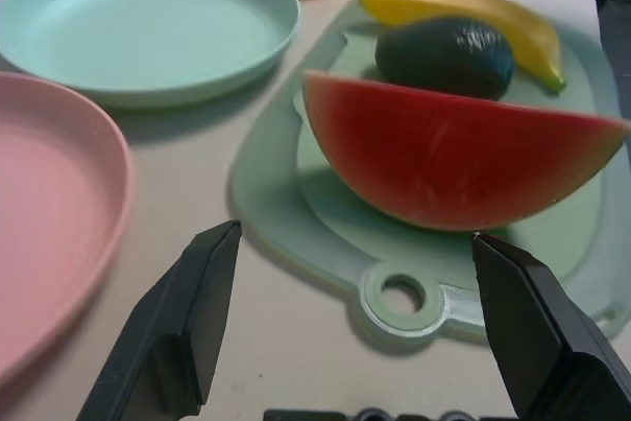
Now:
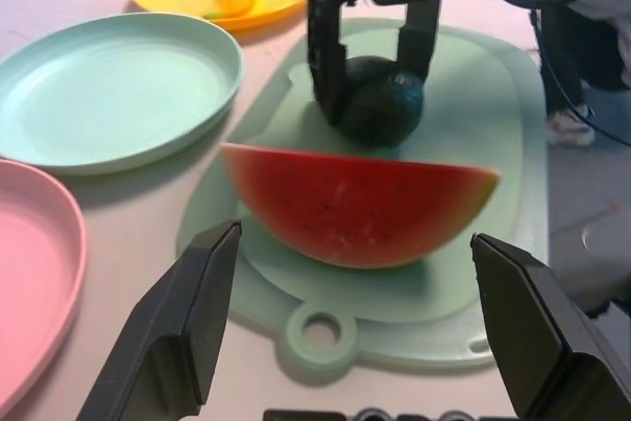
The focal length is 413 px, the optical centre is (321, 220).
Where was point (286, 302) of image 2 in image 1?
[360, 260]
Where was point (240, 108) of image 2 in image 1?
[292, 60]
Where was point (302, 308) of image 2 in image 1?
[379, 268]
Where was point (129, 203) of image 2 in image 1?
[173, 146]
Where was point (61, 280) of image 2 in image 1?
[98, 220]
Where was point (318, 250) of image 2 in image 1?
[399, 206]
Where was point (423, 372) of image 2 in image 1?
hidden
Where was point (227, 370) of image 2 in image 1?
[292, 331]
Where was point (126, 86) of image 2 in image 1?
[167, 27]
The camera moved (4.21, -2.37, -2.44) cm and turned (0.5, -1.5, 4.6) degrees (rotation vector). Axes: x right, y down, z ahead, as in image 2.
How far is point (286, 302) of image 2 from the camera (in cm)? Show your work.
In image 1: (360, 260)
Lens distortion: small
Without the rotation = (360, 260) rotated by (-0.5, 1.5, -4.6) degrees = (374, 260)
Disparity in x = 374 - 286 = 88 px
Pixels from centre = 374 - 321 = 53 px
Depth = (focal length * move right - pixels from centre * move ahead) / disparity = (413 * 4.21 - 53 * (-2.44)) / 88 = (1738.73 - (-129.32)) / 88 = 1868.05 / 88 = 21.2 cm
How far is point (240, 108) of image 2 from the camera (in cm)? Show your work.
In image 1: (292, 60)
Lens distortion: small
Without the rotation = (292, 60) rotated by (-0.5, 1.5, -4.6) degrees = (290, 67)
Disparity in x = 290 - 240 = 50 px
Pixels from centre = 290 - 321 = -31 px
Depth = (focal length * move right - pixels from centre * move ahead) / disparity = (413 * 4.21 - (-31) * (-2.44)) / 50 = (1738.73 - 75.64) / 50 = 1663.09 / 50 = 33.3 cm
